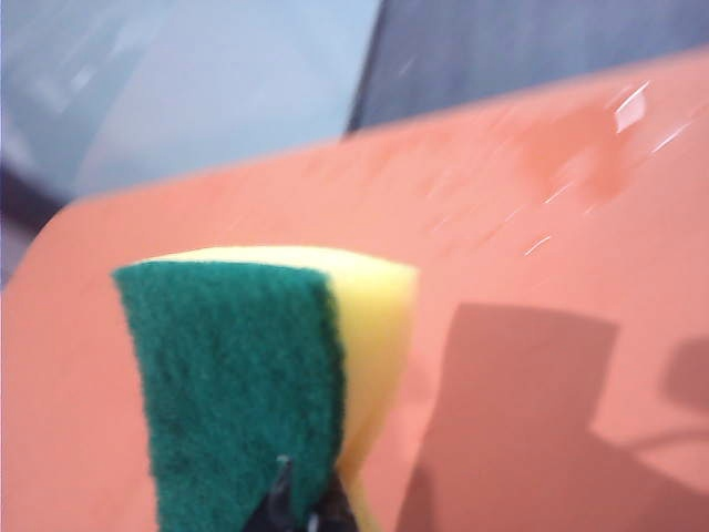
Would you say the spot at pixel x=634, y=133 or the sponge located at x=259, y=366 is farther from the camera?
the spot at pixel x=634, y=133
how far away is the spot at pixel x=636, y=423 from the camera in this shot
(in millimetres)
around 199 mm
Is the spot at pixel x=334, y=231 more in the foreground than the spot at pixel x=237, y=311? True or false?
false
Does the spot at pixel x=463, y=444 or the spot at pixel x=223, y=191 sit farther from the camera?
the spot at pixel x=223, y=191
